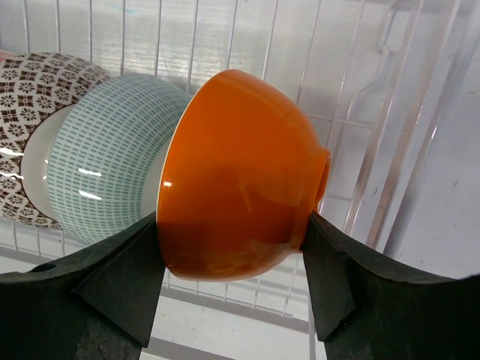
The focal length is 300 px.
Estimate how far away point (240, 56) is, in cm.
24.1
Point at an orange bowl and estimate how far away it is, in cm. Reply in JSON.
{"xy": [247, 164], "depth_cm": 11.6}
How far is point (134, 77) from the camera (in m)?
0.17
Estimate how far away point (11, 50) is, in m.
0.27
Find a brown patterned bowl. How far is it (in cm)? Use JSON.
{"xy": [42, 84], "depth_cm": 15.3}
